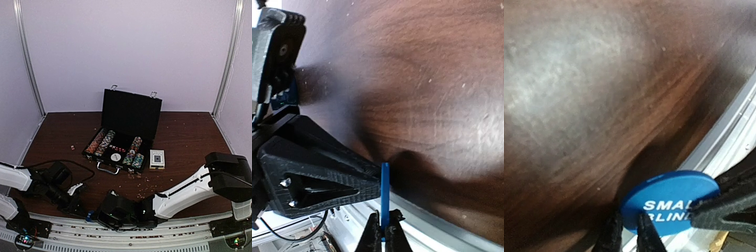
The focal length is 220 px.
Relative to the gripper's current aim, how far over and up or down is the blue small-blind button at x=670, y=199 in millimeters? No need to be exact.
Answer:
right 18 / up 15
